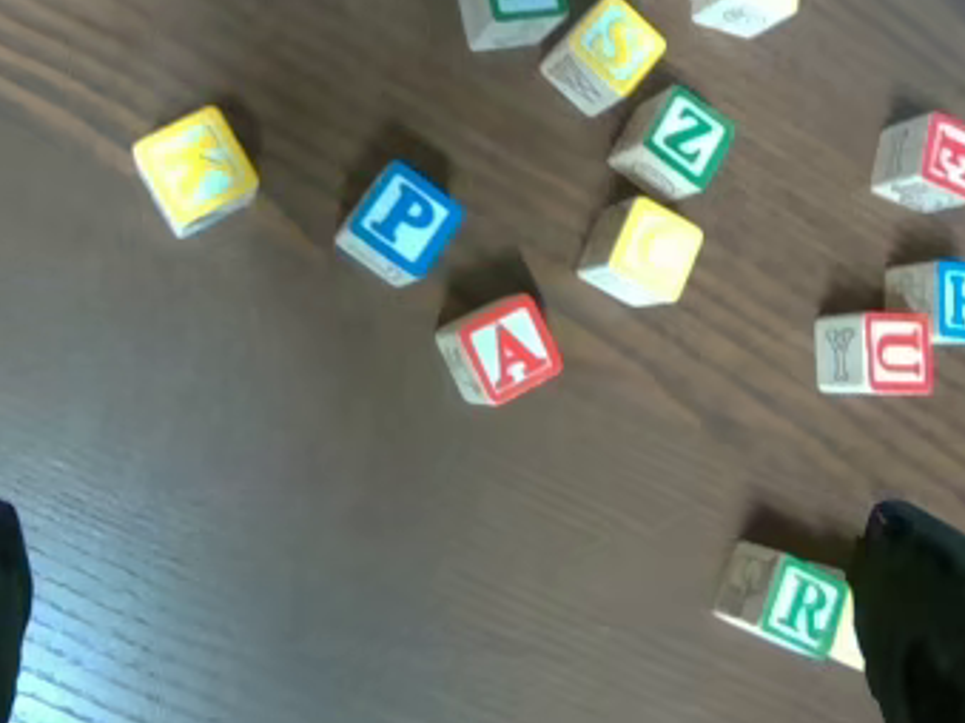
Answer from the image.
1. Across, is the blue block at pixel column 405, row 217 bigger than 2 cm? True or false?
true
